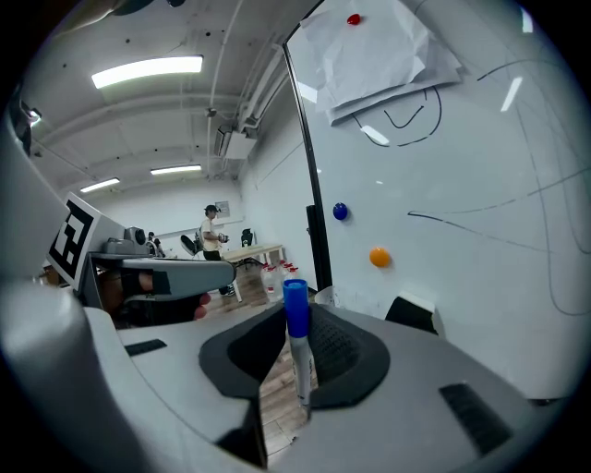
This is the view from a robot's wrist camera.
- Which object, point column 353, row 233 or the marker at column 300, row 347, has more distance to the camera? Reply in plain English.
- Point column 353, row 233 is further.
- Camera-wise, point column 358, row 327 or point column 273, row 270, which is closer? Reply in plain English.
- That's point column 358, row 327.
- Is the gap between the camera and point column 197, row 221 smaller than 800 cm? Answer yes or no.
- Yes.
